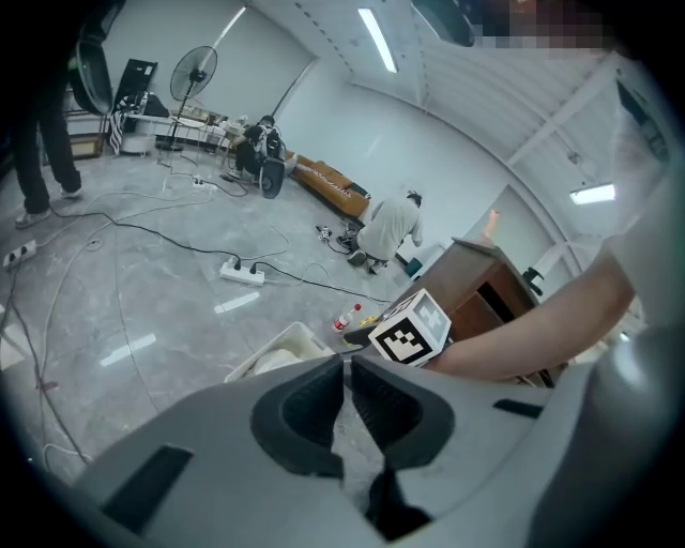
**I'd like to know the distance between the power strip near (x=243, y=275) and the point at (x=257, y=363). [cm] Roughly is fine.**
48 cm

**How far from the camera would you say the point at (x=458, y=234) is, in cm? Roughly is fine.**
262 cm

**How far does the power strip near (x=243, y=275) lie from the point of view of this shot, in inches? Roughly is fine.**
30 in

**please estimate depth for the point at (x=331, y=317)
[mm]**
978 mm

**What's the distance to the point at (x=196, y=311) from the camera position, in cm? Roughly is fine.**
51 cm

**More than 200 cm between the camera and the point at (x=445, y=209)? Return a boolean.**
True

